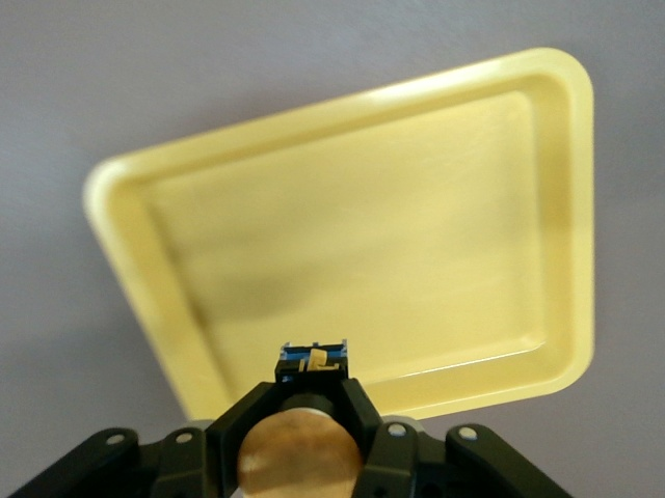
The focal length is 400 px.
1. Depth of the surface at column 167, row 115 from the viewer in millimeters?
271 millimetres from the camera.
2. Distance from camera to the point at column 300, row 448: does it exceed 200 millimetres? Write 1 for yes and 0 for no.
0
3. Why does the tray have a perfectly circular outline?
It's actually rectangular with rounded corners.
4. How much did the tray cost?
I can't tell the tray's price from a photo.
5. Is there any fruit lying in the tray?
No, there is no fruit in the tray.
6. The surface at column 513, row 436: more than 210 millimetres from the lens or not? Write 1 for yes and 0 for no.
1
